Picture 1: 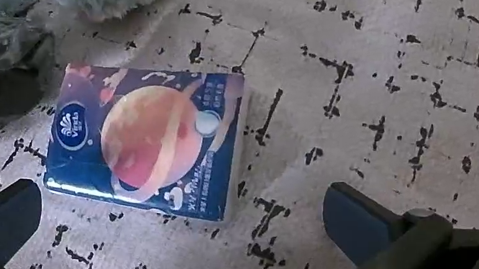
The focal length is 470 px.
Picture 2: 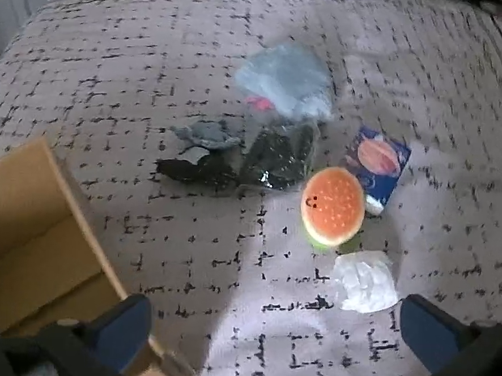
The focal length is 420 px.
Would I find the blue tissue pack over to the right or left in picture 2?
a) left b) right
b

